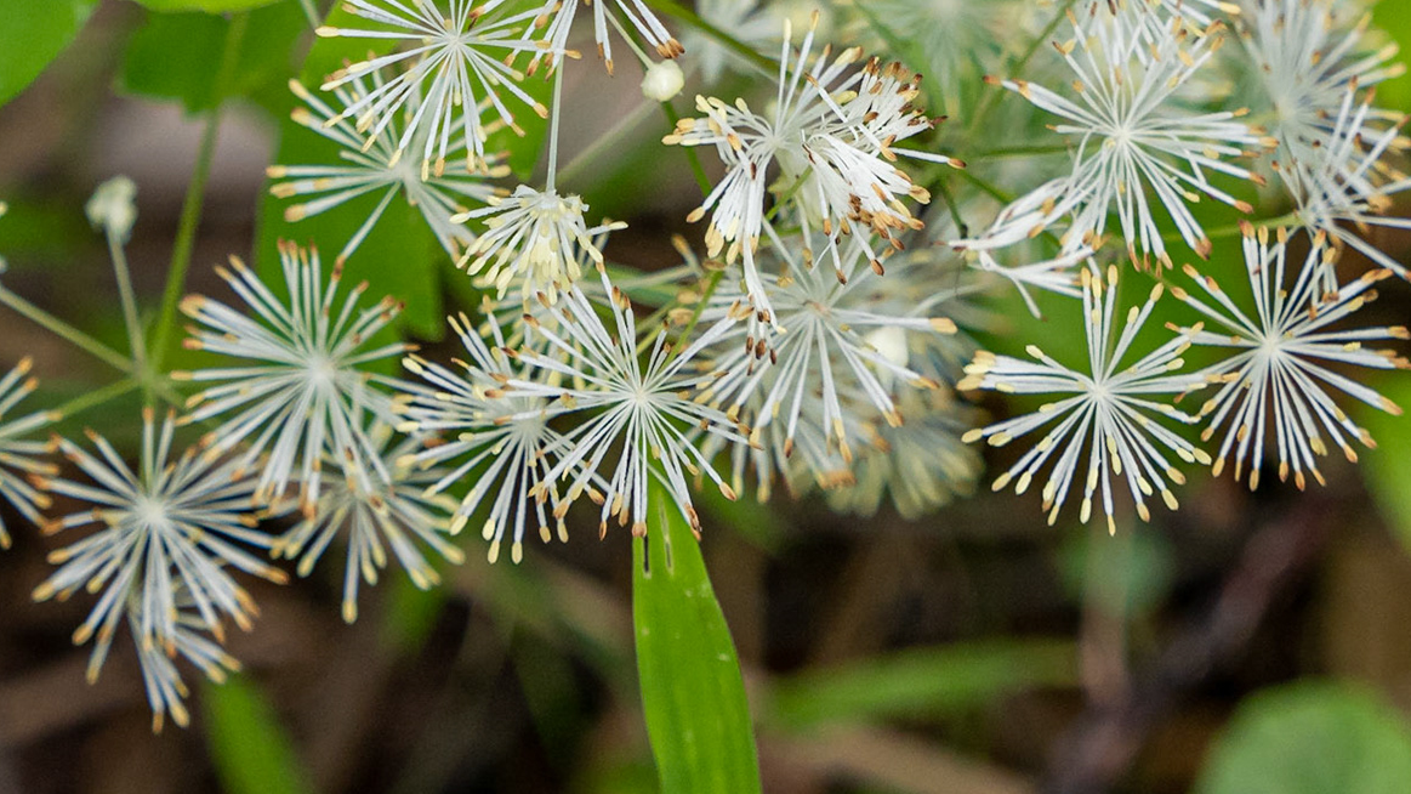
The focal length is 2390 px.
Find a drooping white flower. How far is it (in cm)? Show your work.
Position in the image: (157, 549)
Opposite edges: (143, 413), (181, 716)
Apparent span = √((181 − 143)² + (716 − 413)²) = 305 px
Real span ≈ 1.6 cm
Distance from the camera = focal length × real span / apparent span = 2390 × 1.6 / 305 = 12.5 cm
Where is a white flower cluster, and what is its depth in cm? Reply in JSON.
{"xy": [807, 141], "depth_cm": 11.3}
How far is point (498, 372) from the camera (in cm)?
11.4
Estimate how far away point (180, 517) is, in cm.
12.4
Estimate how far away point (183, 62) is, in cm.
12.9
